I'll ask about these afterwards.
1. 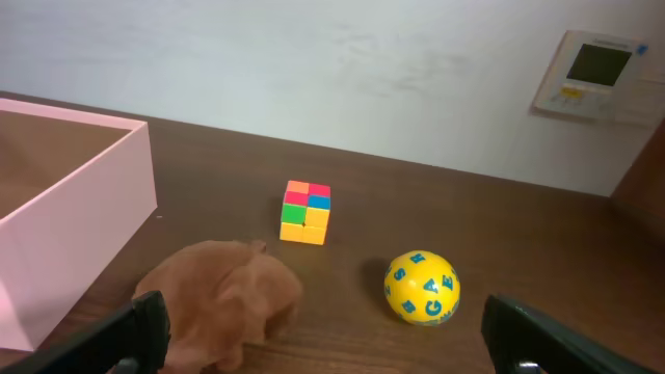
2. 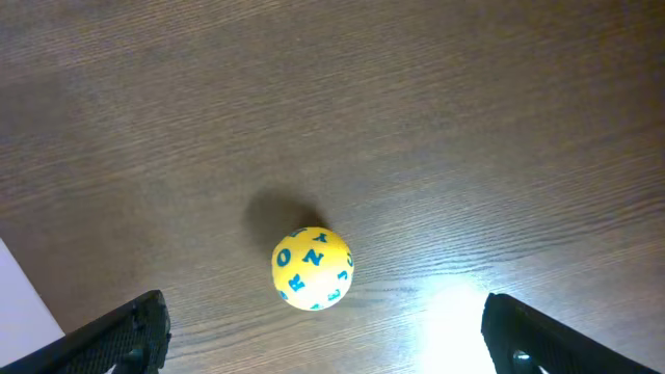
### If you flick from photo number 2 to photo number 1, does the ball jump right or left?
right

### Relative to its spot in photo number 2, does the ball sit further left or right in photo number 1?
right

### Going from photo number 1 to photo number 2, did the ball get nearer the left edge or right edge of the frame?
left edge

